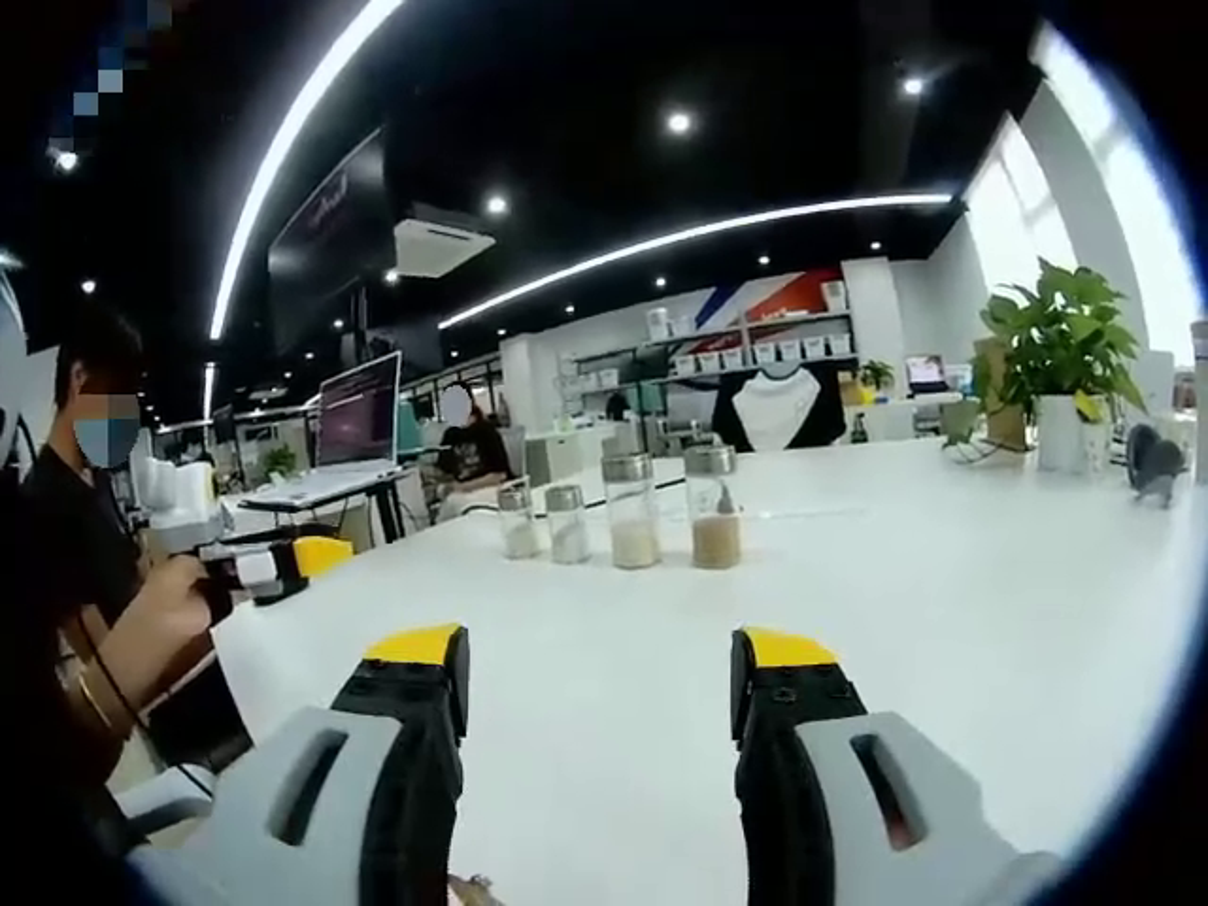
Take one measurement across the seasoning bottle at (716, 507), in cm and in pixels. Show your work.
True size: about 4.8 cm
Edge pixels: (689, 509), (736, 506)
Size in pixels = sqrt((736 - 689)^2 + (509 - 506)^2) = 47 px
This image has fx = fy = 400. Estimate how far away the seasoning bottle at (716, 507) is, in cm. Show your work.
Depth = focal length * true size / size in pixels = 400 * 4.8 / 47 = 40.9 cm
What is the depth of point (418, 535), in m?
0.678
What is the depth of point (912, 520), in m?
0.375
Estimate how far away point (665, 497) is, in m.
0.738
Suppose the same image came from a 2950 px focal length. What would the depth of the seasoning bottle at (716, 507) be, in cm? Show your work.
Depth = focal length * true size / size in pixels = 2950 * 4.8 / 47 = 301.3 cm
